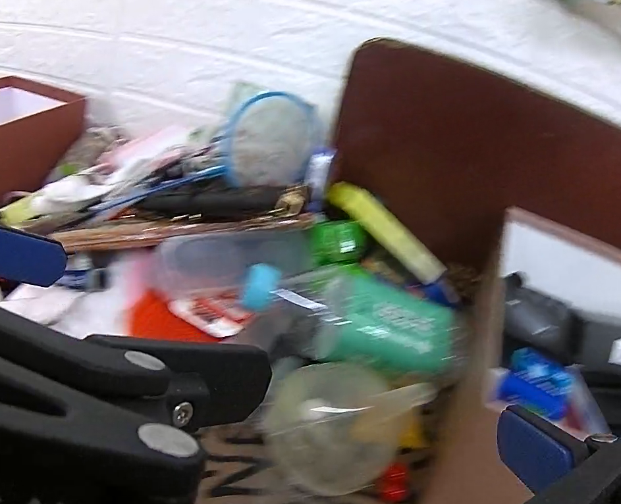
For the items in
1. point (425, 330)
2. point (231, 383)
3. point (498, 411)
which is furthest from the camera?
point (425, 330)

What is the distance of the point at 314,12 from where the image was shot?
0.489m

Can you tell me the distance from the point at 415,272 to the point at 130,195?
273mm

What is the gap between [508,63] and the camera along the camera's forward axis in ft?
1.452

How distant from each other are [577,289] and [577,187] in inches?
4.33

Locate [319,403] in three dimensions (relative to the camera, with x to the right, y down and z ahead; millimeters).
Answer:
(5, 90, 285)

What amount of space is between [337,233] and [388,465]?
0.211 meters

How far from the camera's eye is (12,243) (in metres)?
0.153

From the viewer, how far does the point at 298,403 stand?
11.61 inches

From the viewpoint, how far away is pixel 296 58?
51.6cm

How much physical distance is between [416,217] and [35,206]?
0.383 metres

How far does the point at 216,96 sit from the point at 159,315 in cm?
31.7

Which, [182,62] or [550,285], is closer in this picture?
[550,285]

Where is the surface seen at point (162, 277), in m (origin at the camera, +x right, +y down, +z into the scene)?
(-0.105, 0.017, 0.340)

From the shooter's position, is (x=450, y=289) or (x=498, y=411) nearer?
(x=498, y=411)

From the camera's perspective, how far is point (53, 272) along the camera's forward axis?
0.171m

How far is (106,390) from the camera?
71mm

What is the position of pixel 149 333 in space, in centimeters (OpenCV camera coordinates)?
(-11.5, 5.6, 33.3)

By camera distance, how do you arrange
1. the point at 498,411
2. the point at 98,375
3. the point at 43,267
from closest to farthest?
the point at 98,375 → the point at 43,267 → the point at 498,411

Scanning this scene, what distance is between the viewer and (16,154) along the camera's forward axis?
49.8 cm

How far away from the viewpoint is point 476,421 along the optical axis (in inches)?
8.85

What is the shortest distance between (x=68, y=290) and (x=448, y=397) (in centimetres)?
30.6
